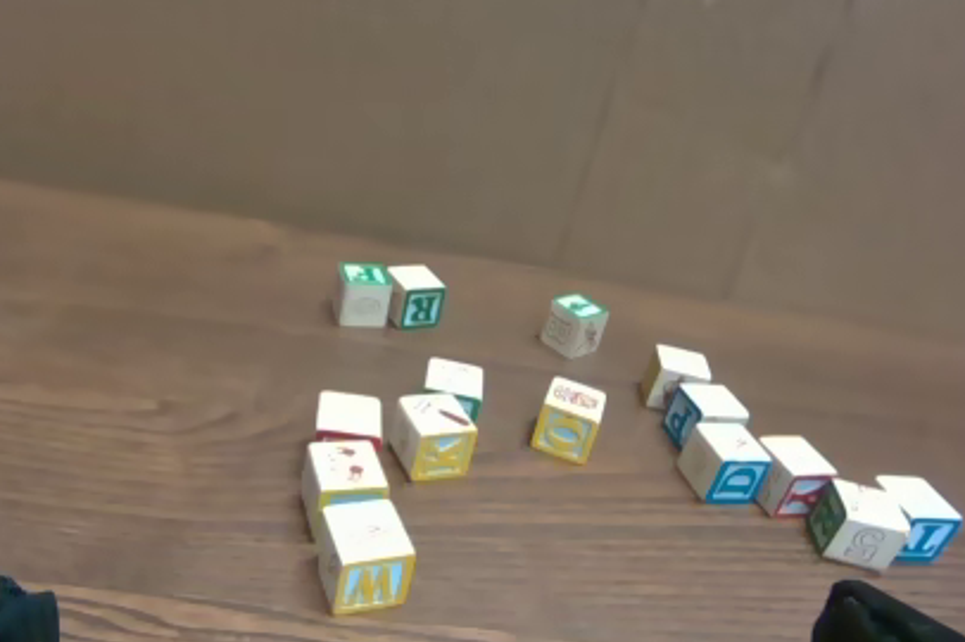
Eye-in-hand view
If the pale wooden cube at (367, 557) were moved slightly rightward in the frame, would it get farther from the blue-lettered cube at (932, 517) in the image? no
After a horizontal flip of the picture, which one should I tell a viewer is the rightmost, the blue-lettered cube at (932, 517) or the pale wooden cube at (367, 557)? the pale wooden cube
